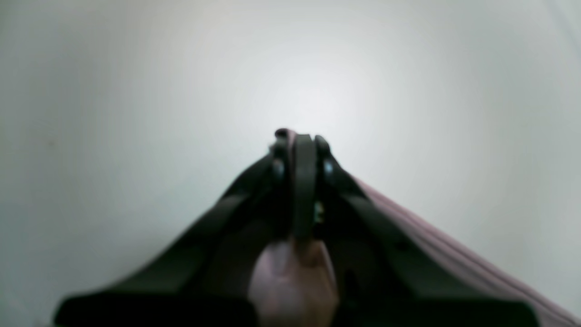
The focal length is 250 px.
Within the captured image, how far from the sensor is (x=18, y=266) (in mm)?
107

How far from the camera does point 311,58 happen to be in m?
0.130

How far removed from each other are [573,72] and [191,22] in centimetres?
21.5

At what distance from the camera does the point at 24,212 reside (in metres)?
0.110

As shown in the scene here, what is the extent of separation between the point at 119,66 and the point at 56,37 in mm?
38

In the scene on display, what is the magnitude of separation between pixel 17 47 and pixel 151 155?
93 millimetres

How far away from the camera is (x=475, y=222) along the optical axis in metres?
0.122

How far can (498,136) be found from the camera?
0.421ft

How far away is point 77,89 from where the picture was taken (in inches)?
4.76

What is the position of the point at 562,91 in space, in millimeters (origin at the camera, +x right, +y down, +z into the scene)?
(149, -42, 134)

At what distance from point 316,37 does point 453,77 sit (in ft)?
0.252

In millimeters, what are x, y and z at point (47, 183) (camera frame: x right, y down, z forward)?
(-116, 8, 113)

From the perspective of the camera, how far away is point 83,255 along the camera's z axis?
10.9 cm

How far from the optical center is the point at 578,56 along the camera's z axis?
0.139m

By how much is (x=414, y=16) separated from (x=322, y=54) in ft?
0.191

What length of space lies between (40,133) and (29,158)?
1.3 cm

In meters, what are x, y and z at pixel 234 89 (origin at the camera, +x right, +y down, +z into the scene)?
(-0.031, -0.039, 0.125)

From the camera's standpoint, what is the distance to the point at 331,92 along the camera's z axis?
12.7 centimetres
